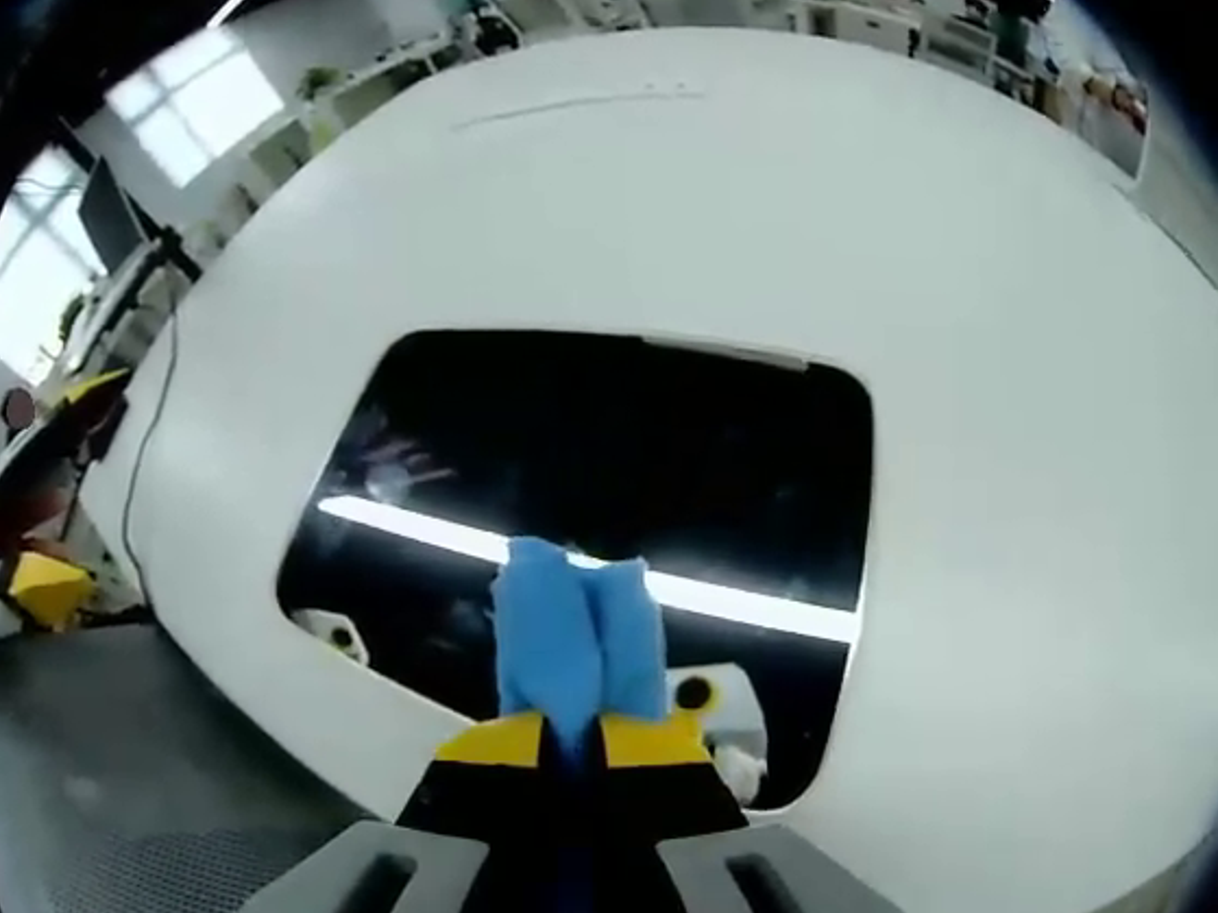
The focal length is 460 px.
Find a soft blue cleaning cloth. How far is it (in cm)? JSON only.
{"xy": [574, 637], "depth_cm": 10.8}
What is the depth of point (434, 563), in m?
0.165
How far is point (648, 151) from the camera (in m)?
0.257
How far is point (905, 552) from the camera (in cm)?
11.9
